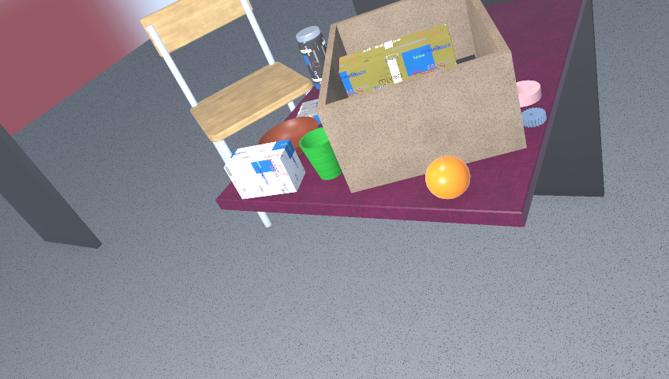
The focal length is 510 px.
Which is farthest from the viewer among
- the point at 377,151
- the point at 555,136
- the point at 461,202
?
the point at 555,136

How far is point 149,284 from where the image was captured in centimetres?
205.0

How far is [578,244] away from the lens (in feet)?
4.79

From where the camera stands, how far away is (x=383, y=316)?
150.5cm

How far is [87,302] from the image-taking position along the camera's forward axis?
2103 mm

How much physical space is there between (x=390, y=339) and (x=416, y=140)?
31.25 inches

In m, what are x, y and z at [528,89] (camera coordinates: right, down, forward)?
(0.358, -0.185, 0.934)

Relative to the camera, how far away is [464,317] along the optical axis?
1.40 metres

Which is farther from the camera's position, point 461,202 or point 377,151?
point 377,151

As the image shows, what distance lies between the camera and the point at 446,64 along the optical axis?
881 mm

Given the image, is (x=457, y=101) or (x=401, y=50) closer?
(x=457, y=101)

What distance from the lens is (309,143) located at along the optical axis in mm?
952

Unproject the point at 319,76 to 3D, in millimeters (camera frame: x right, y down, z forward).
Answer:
(-38, -279, 1252)

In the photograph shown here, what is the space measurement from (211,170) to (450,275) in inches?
60.79

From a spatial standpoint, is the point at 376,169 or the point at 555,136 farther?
the point at 555,136

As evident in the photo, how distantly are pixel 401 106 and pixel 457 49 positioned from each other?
41.8 cm

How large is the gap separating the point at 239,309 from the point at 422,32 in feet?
3.94

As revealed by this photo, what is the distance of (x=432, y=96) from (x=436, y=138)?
2.97 inches

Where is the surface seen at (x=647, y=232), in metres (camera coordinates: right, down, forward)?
(0.872, 0.120, 1.409)

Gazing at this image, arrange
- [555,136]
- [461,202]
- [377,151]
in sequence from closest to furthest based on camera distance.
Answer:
[461,202]
[377,151]
[555,136]

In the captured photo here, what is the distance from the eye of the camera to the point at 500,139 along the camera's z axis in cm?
81.0

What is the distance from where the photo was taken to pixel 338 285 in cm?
167.0

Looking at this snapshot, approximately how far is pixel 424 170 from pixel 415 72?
7.08 inches
